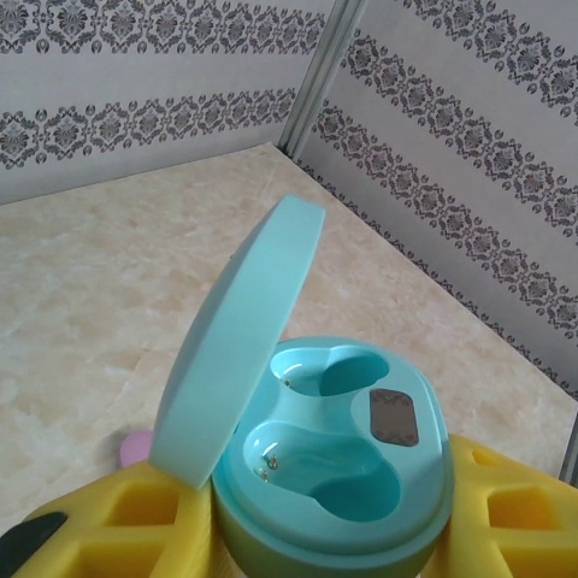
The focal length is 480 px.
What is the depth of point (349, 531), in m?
0.064
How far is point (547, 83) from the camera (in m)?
0.668
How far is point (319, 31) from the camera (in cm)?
79.3
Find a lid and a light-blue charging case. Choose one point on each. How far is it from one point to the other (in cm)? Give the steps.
Lid: pixel (237, 325), depth: about 6.7 cm
Light-blue charging case: pixel (318, 436), depth: about 8.2 cm
Gap in the image plane: about 2.3 cm
Depth gap = 8.2 - 6.7 = 1.5 cm
Distance = sqrt(gap in the image plane^2 + depth gap^2) = sqrt(2.3^2 + 1.5^2) = 2.7 cm
